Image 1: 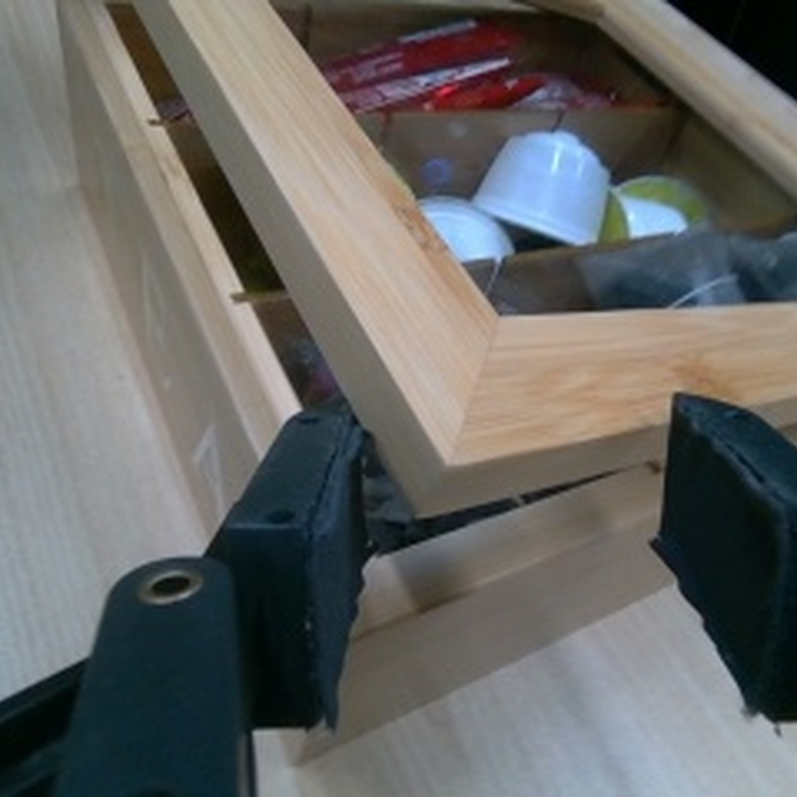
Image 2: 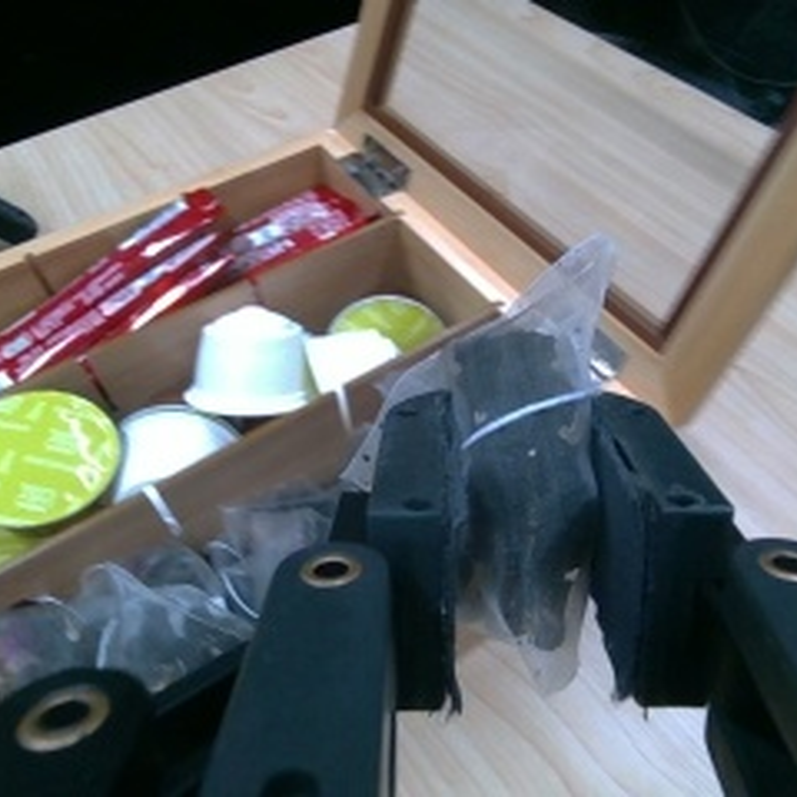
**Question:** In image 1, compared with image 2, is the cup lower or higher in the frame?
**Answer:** higher

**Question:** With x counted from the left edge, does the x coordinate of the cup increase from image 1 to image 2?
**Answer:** no

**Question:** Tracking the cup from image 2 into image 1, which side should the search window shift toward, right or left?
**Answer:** right

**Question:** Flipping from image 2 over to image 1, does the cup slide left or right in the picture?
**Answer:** right

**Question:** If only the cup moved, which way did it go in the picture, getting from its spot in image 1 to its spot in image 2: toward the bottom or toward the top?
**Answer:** toward the bottom

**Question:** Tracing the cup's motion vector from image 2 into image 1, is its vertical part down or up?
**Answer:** up

